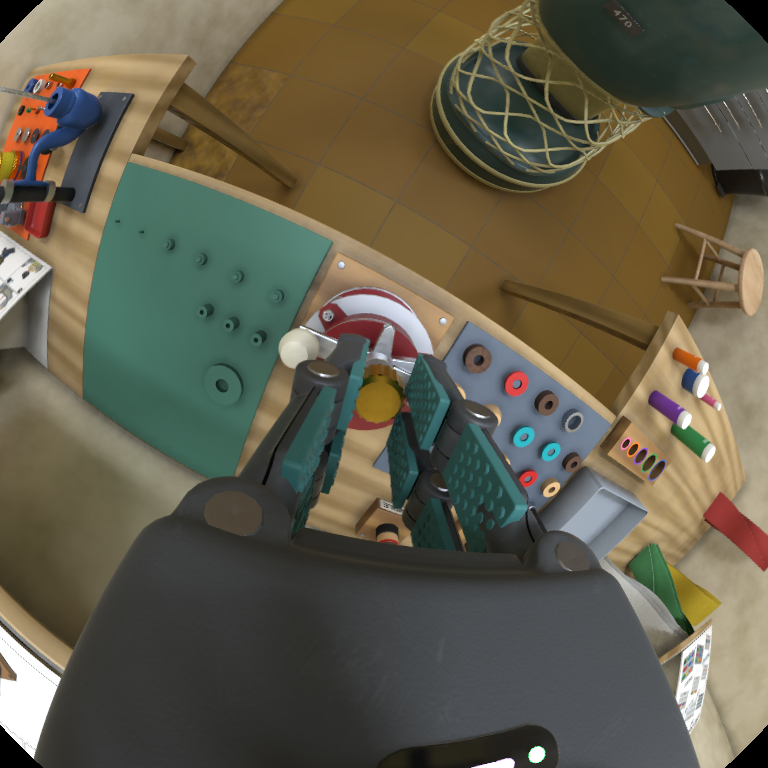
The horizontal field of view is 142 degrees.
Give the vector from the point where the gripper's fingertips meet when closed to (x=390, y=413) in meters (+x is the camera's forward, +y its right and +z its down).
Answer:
(0.012, 0.005, 0.001)

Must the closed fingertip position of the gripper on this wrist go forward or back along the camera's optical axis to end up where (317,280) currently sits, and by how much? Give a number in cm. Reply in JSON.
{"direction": "forward", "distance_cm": 17.8}

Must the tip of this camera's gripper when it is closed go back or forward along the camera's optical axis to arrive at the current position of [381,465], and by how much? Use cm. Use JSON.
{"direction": "forward", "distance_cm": 26.6}

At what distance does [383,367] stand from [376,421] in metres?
0.026

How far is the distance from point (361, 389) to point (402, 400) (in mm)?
19

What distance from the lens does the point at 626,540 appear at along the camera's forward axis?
547 mm

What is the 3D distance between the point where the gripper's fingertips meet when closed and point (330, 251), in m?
0.229

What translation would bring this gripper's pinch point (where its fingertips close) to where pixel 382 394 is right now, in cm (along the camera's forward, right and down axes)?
(0.8, 0.2, -0.8)

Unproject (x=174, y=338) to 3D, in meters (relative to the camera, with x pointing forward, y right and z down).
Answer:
(0.316, -0.257, -0.056)

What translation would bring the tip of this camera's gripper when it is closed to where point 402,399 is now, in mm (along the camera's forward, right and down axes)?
(11, 11, -5)

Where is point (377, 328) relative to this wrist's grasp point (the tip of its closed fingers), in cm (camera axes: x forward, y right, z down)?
(7.4, -0.2, -4.9)

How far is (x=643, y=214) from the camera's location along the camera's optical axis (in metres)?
0.882

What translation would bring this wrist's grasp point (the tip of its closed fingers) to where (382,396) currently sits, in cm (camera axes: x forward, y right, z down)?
(0.8, 0.2, -0.7)

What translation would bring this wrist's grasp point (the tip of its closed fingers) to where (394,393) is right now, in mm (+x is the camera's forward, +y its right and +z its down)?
(8, 7, -8)

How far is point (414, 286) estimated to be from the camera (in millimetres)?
312

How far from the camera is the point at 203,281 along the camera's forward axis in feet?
0.960

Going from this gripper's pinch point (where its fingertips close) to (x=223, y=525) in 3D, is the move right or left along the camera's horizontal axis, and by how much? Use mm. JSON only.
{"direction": "left", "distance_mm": 18}

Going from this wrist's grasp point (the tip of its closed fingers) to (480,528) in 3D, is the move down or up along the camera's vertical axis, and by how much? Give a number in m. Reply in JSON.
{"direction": "down", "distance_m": 0.021}

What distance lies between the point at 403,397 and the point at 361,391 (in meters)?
0.019

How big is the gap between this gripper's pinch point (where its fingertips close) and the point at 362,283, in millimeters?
197
